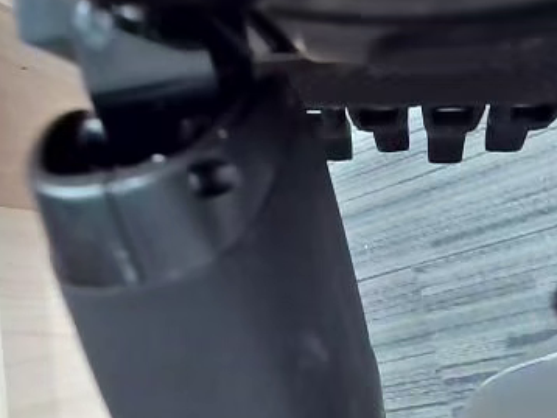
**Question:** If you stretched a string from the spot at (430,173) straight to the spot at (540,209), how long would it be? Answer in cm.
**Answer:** 15.3 centimeters

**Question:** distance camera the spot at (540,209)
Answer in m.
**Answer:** 0.538 meters

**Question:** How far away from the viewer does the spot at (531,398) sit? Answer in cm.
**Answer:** 7.8 centimeters

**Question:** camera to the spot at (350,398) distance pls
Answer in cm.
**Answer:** 6.3 centimeters

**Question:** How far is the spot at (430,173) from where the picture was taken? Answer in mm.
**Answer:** 622 millimeters

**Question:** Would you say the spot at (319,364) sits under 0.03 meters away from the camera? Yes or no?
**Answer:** No

